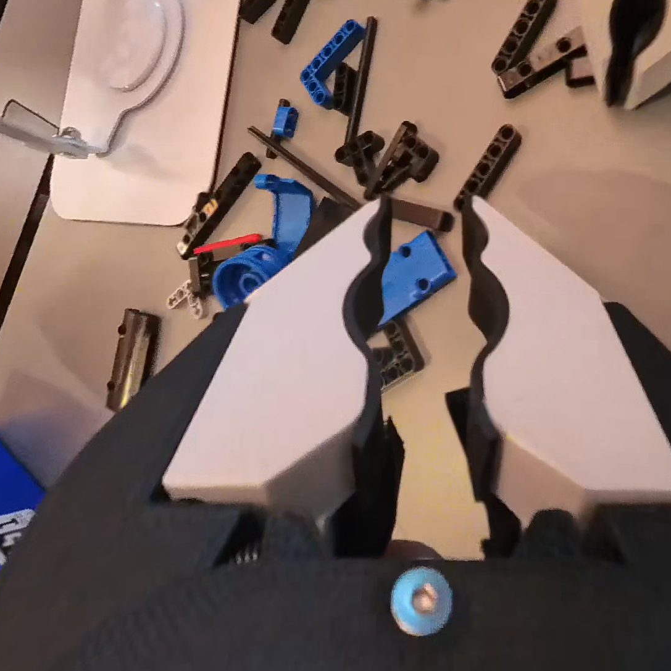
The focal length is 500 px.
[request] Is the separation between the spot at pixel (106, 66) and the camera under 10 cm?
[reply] No.
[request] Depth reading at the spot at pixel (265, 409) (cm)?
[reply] About 7.9 cm.
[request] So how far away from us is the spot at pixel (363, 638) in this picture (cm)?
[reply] About 5.2 cm.
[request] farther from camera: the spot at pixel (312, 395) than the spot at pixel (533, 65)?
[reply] No.
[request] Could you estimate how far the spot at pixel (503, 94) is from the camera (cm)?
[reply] About 17.3 cm.
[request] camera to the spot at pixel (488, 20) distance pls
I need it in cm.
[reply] About 18.1 cm.
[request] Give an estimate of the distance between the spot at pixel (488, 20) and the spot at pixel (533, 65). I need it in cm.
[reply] About 3.7 cm.
